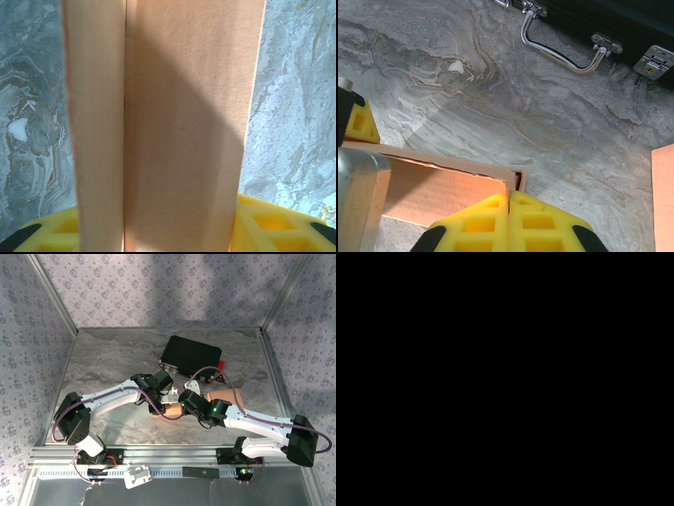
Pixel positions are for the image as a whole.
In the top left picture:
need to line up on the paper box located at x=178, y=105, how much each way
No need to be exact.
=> Right 0 centimetres / up 5 centimetres.
